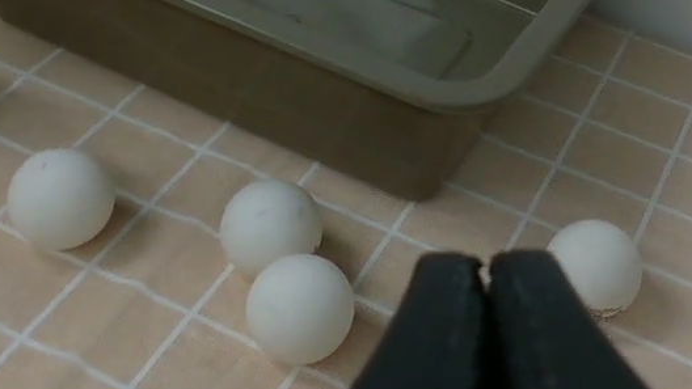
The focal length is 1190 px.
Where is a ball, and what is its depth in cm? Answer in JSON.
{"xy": [302, 290], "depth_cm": 43.2}
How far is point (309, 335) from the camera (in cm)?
43.0
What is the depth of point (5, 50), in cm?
56.9
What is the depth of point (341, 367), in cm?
45.1
